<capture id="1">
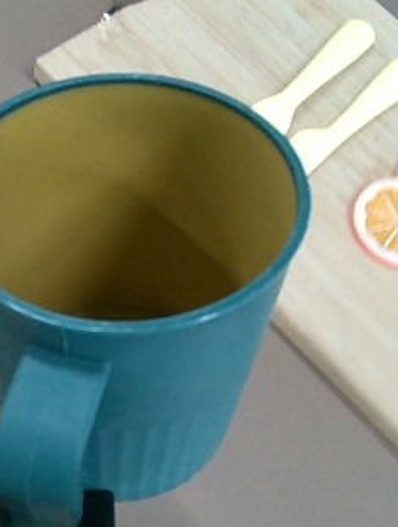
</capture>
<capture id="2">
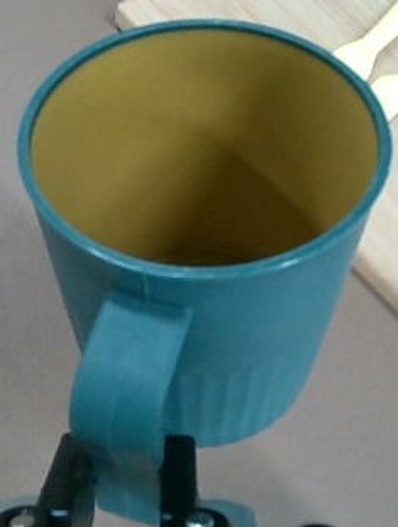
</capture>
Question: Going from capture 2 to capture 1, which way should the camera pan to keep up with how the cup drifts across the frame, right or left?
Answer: left

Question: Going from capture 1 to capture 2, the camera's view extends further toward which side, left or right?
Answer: left

